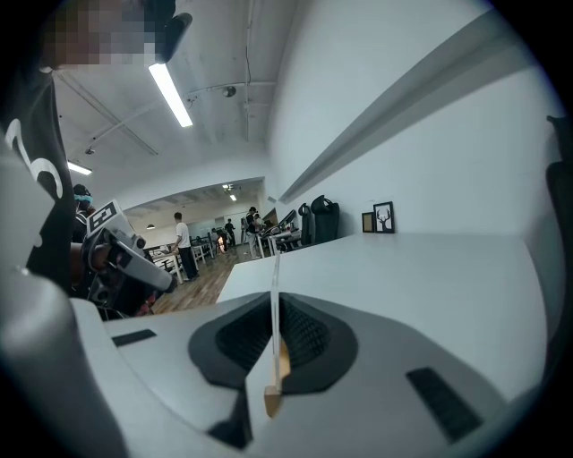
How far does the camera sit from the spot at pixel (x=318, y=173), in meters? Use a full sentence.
Along the camera's viewing axis, the spot at pixel (x=318, y=173) is 1.5 m out.

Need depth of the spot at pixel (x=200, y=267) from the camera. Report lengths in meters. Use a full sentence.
From the lens, the spot at pixel (x=200, y=267) is about 3.9 m away.

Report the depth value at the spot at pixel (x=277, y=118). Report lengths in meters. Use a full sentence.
From the lens, the spot at pixel (x=277, y=118) is about 1.9 m away.

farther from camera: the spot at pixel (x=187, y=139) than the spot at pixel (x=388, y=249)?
yep

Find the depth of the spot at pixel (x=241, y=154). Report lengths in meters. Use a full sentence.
The photo places the spot at pixel (x=241, y=154) at a depth of 3.0 m.

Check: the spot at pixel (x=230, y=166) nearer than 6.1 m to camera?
yep

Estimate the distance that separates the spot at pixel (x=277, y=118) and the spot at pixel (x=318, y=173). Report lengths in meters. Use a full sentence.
The distance of the spot at pixel (x=277, y=118) from the spot at pixel (x=318, y=173) is about 1.3 m.

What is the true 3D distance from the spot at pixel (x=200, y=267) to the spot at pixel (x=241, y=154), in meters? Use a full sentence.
The spot at pixel (x=200, y=267) and the spot at pixel (x=241, y=154) sit about 3.6 m from each other.

